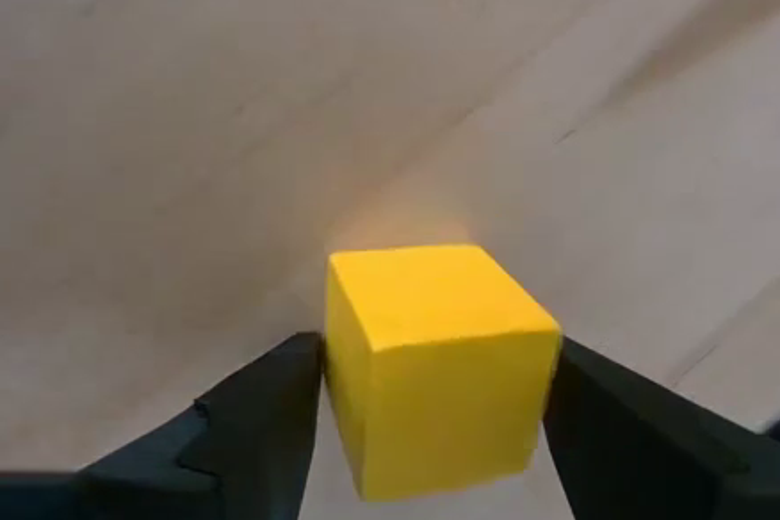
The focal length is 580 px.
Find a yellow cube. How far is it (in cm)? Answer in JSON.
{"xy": [442, 337], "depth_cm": 8.0}
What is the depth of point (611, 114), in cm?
10.7
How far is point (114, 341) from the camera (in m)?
0.099
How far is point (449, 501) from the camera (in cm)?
14.3
